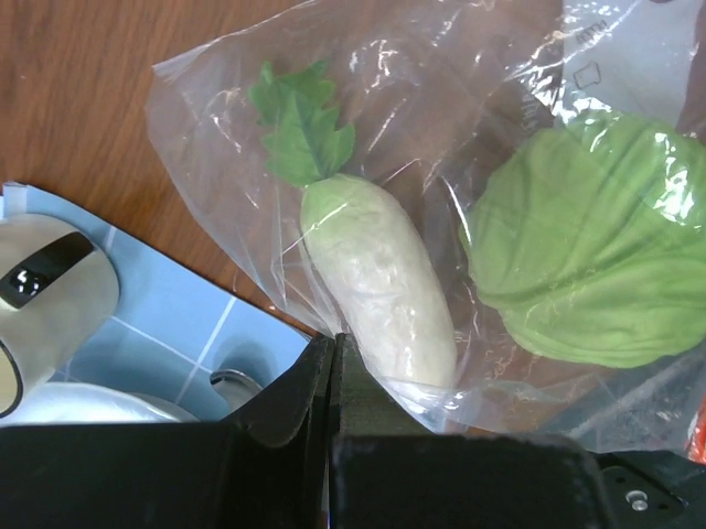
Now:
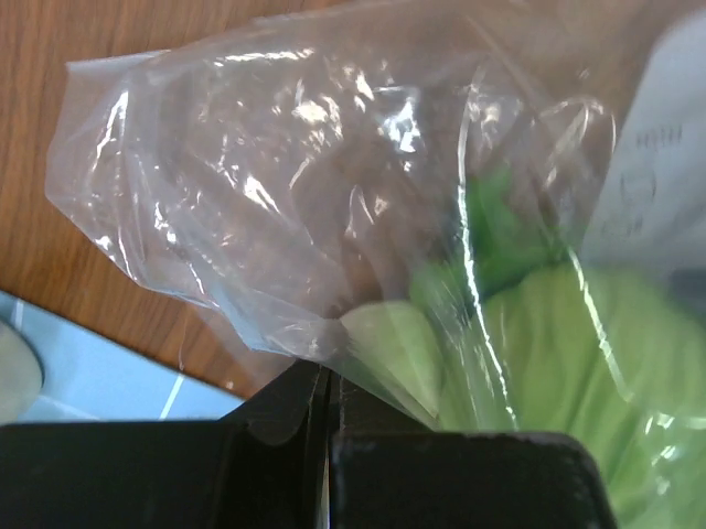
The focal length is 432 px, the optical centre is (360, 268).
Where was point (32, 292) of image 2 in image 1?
[124, 220]
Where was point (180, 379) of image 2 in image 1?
[232, 300]
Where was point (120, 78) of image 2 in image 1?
[224, 47]
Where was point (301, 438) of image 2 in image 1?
on the gripper
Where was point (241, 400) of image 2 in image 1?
[280, 322]
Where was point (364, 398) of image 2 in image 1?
on the gripper
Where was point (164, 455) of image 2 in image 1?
on the gripper
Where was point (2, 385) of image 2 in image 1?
[96, 291]
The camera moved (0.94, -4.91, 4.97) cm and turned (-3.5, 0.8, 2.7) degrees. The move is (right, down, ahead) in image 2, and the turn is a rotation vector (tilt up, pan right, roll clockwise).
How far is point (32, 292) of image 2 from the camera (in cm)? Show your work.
Same point in image 1: (124, 220)
Lens distortion: small
Corrected for the turn = (124, 220) rotated by (3.5, -0.8, -2.7) degrees = (112, 204)
Parallax in y = 204 - 292 = -88 px
Pixels from centre = 204 - 268 = -64 px
Depth = (focal length * move down - pixels from centre * move ahead) / parallax = (432 * (-4.91) - (-64) * 4.97) / (-88) = (-2121.12 - (-318.08)) / (-88) = -1803.04 / (-88) = 20.5 cm
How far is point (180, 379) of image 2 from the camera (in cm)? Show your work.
Same point in image 1: (232, 300)
Lens distortion: small
Corrected for the turn = (232, 300) rotated by (3.5, -0.8, -2.7) degrees = (227, 280)
Parallax in y = 280 - 379 = -99 px
Pixels from centre = 280 - 268 = 12 px
Depth = (focal length * move down - pixels from centre * move ahead) / parallax = (432 * (-4.91) - 12 * 4.97) / (-99) = (-2121.12 - 59.64) / (-99) = -2180.76 / (-99) = 22.0 cm
